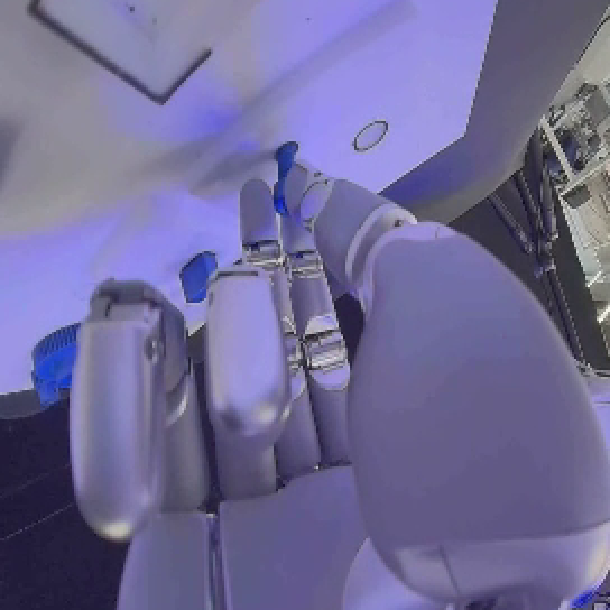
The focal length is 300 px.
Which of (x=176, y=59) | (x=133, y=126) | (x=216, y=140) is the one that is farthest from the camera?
(x=216, y=140)

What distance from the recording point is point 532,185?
0.530 metres

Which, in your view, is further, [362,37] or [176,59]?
[362,37]

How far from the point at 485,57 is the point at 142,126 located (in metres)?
0.181

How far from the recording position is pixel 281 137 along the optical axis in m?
0.128

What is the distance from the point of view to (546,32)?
4.99 inches

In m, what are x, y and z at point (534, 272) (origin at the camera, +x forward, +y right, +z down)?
(0.543, 0.505, -0.054)

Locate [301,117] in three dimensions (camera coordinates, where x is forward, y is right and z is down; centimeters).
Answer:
(12.3, -0.4, -6.5)

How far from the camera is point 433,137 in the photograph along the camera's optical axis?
0.665 feet

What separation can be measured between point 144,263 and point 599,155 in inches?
149.31

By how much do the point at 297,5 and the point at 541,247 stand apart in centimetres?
69.3

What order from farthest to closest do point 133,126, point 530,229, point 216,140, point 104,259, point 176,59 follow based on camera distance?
1. point 530,229
2. point 104,259
3. point 216,140
4. point 133,126
5. point 176,59

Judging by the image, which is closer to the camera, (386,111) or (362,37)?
(362,37)

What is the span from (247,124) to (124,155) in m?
0.048

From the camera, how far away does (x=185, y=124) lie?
0.325ft

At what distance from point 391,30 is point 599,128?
12.090ft

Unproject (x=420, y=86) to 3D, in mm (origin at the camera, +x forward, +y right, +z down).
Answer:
(138, 59, -95)

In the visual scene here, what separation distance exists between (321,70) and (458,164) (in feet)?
0.827

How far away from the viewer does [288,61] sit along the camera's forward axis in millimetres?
95

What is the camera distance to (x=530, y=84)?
18.7 cm

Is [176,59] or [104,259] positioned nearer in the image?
[176,59]

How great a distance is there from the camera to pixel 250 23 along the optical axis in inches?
2.99

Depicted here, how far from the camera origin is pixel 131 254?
0.145 meters
